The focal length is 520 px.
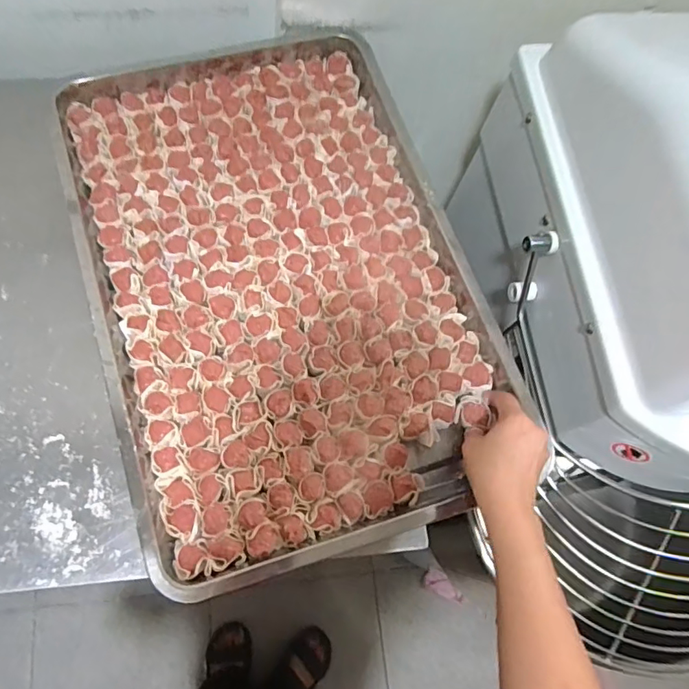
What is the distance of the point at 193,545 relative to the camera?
1.451ft

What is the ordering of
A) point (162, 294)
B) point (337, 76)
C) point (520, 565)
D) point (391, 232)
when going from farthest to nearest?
point (337, 76), point (391, 232), point (162, 294), point (520, 565)

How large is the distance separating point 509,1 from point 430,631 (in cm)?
121.2

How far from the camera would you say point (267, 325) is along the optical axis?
534 mm

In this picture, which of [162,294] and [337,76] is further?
[337,76]

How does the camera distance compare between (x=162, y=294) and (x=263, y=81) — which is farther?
(x=263, y=81)

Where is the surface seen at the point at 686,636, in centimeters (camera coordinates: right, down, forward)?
(42.6, 36.7, 65.8)

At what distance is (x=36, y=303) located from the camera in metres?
0.540

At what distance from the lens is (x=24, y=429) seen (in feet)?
1.591

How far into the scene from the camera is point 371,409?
0.516 metres

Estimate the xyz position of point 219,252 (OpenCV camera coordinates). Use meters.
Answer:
(-0.136, -0.098, 0.557)

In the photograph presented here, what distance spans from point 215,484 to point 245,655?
877 mm

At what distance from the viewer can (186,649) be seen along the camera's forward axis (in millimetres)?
1107

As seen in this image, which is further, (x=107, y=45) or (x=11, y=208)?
(x=107, y=45)

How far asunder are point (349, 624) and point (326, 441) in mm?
899

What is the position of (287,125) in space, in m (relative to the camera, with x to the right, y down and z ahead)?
(-0.070, -0.258, 0.632)

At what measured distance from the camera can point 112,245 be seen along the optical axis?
1.769 feet

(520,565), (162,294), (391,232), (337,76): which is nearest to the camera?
(520,565)

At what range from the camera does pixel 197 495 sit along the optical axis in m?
0.457

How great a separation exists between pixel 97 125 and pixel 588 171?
0.561 m

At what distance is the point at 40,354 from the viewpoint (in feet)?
1.705

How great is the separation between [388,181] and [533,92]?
0.631 ft

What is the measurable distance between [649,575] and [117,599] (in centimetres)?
109.5
